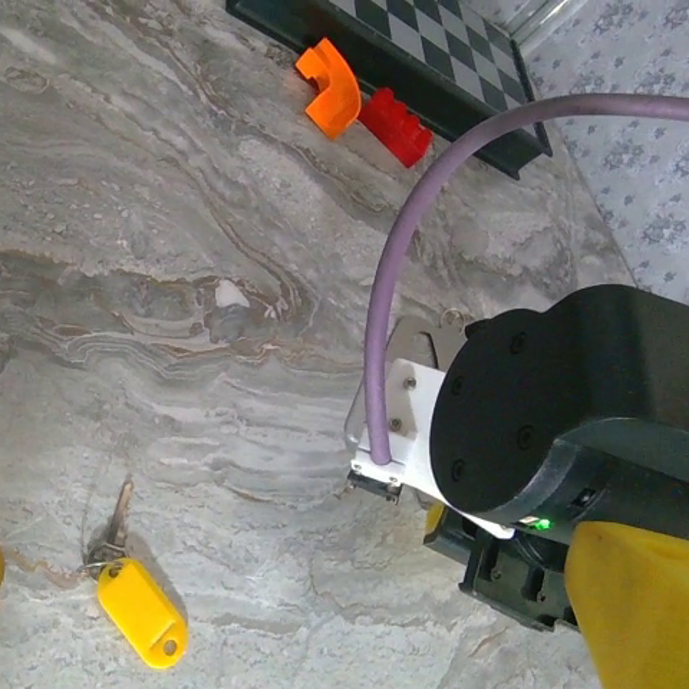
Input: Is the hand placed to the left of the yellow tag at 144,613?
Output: No.
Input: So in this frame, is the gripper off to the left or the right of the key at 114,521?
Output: Right.
